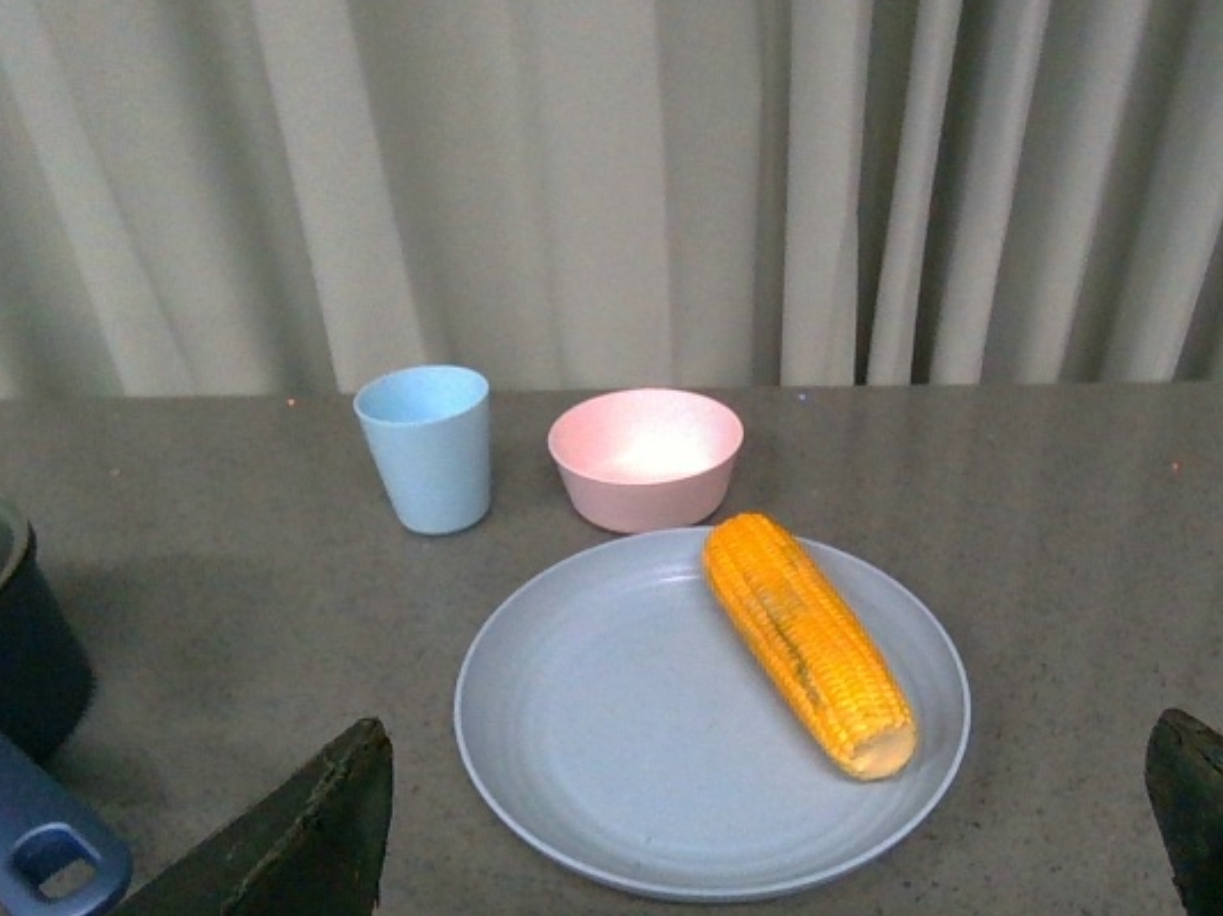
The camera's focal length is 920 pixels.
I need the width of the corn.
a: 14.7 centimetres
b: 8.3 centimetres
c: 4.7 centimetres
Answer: c
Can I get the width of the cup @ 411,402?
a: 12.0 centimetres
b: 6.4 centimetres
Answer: b
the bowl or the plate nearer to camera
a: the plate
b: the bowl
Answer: a
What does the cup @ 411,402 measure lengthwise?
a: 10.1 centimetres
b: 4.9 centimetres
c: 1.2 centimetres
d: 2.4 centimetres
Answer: a
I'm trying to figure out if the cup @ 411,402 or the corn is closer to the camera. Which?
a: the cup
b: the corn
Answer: b
